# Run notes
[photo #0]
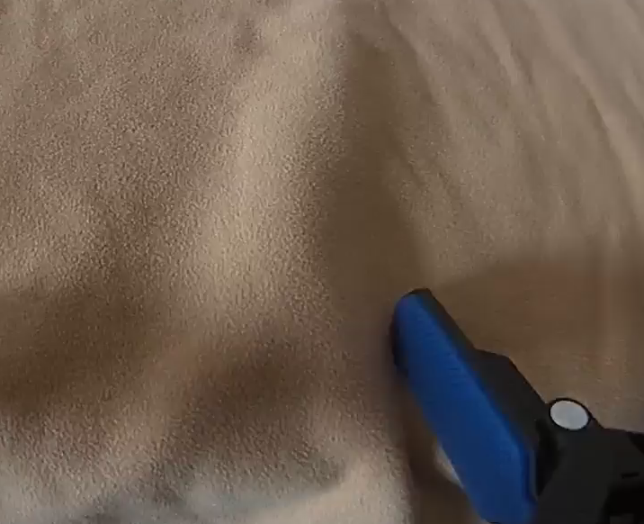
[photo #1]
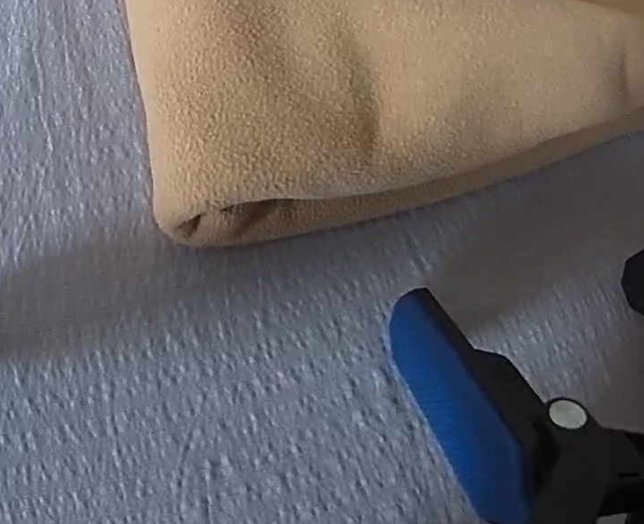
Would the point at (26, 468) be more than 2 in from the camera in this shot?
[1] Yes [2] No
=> 1
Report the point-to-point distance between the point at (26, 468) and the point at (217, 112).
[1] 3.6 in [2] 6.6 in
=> 1
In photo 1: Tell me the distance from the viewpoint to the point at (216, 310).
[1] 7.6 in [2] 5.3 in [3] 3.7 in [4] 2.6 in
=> 2
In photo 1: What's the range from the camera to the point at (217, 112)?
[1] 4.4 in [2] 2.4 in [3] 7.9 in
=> 1
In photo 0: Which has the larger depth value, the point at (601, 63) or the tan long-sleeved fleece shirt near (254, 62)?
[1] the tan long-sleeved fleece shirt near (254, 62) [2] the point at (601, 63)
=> 2
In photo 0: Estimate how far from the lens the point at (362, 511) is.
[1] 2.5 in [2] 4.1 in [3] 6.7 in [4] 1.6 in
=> 2
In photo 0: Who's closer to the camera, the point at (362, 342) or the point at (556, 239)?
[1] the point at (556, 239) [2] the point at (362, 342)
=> 2
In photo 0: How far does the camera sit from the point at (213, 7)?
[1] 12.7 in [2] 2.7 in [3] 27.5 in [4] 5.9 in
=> 4
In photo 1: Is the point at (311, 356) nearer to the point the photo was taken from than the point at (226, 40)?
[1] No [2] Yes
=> 1
